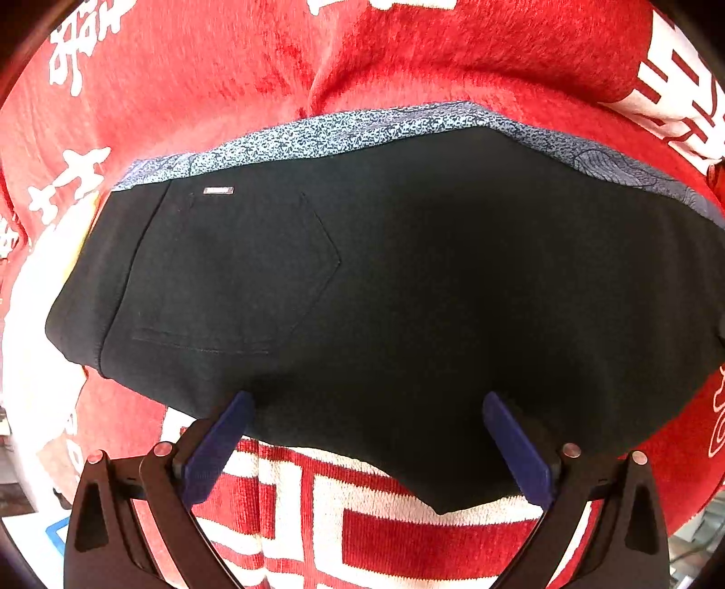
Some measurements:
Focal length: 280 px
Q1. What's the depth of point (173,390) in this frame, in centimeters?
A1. It's about 12.1 centimeters away.

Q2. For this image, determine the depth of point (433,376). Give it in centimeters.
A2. Depth: 11.6 centimeters.

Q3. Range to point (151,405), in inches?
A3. About 5.6 inches.

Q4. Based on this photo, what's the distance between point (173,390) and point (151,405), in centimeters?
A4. Straight line: 5.2 centimeters.

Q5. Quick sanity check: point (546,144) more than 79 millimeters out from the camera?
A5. yes

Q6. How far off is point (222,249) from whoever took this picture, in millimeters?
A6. Approximately 146 millimeters.

